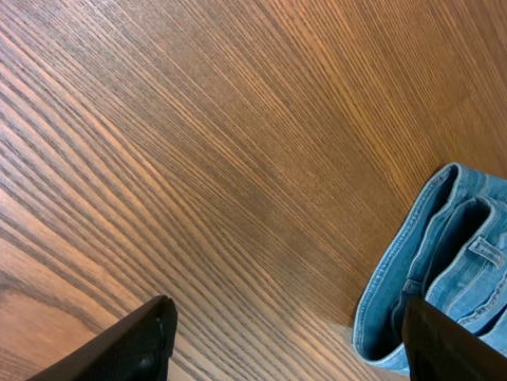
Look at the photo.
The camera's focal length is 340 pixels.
- the denim lateral offset from the gripper axis: 6.4 inches to the right
- fingers to the denim forward along the tool axis: 6.1 inches
